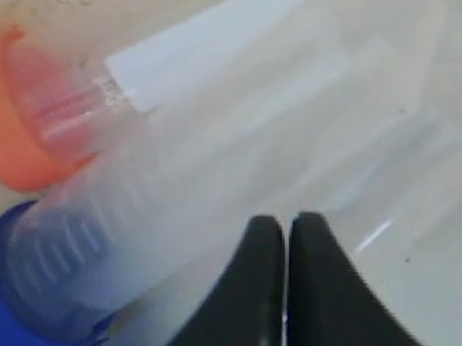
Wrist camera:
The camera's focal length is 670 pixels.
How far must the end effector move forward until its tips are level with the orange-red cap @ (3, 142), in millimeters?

23 millimeters.

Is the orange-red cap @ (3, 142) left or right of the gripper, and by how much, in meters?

Left by 0.057 meters.

